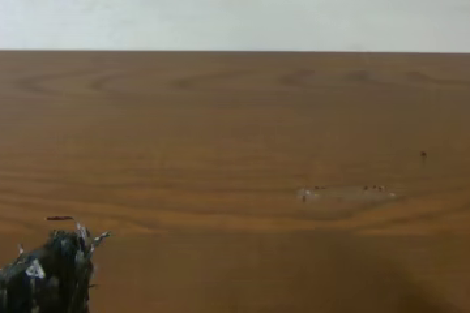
Can you see the faint pale scuff? (yes/no) Yes
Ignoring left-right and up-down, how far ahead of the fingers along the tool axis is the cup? No cup in view, so I can't say.
